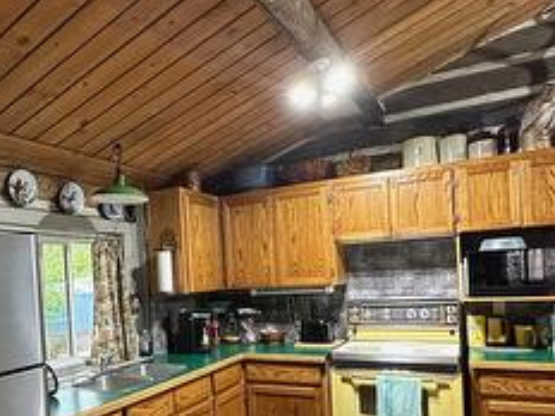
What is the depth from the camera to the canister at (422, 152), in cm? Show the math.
Opposite edges: (401, 152), (438, 152)
Real size across the line of sight ~ 27.2 cm
Apparent size = 438 - 401 = 37 px
Focal length ~ 510 px
Distance = focal length * real size / apparent size = 510 * 27.2 / 37 = 374.9 cm
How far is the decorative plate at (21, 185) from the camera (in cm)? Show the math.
Opposite edges: (21, 168), (21, 207)
Real size across the line of sight ~ 23.6 cm
Apparent size = 207 - 168 = 39 px
Distance = focal length * real size / apparent size = 510 * 23.6 / 39 = 308.6 cm
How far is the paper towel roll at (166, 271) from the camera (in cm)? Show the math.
Opposite edges: (164, 247), (166, 294)
Real size across the line of sight ~ 36.2 cm
Apparent size = sqrt((166 - 164)**2 + (294 - 247)**2) = 47 px
Distance = focal length * real size / apparent size = 510 * 36.2 / 47 = 392.8 cm
